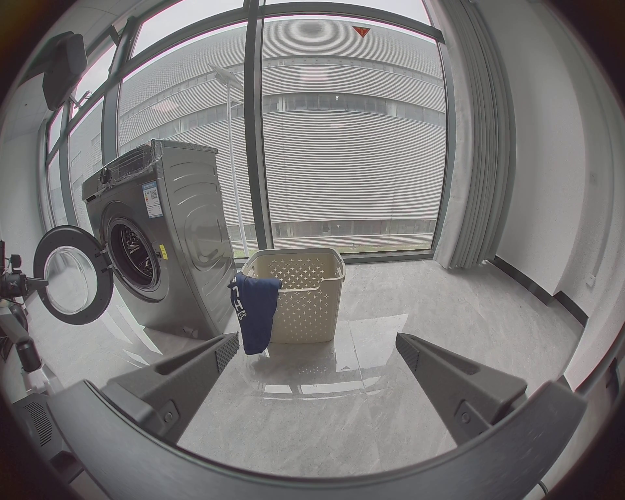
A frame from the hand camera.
the camera and point 388,117 less than 20 inches apart? True or false?
false
Relative to the camera, is point 255,177 farther off than point 167,189? True or false?
true
What's the distance from my viewpoint to point 361,336? Measure in inches.
roughly 27.9 inches
Distance from camera: which is greater, point 383,221 or point 302,347?
point 383,221
What's the depth to point 362,222? Measure in inches.
roughly 50.9 inches
